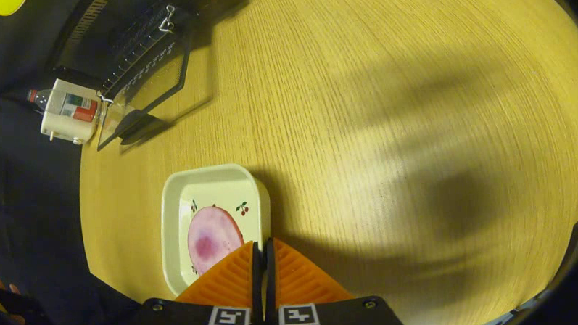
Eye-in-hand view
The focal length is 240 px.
**Question:** Pick the farther one: the surface at (170,268) or the surface at (389,205).
**Answer:** surface at (170,268)

**Question:** Pick the farther one: the tabletop at pixel (388,99) or the surface at (320,36).
**Answer:** surface at (320,36)

**Question:** Pick the farther one: the surface at (98,190) or the surface at (246,11).
**Answer:** surface at (98,190)

**Question:** Pick the farther one: the surface at (349,96) or the surface at (391,294).
**Answer:** surface at (349,96)

**Question:** How far do you reckon the surface at (391,294) is from the tabletop at pixel (388,99), in mm? A rough figure will do.
**Answer:** 150

